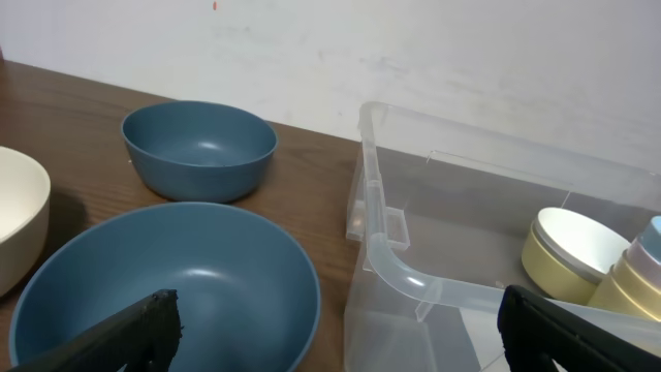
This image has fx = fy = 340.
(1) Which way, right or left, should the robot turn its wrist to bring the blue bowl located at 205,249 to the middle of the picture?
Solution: left
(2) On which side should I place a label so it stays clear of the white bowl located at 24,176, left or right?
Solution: right
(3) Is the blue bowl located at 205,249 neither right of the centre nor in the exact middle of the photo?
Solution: yes
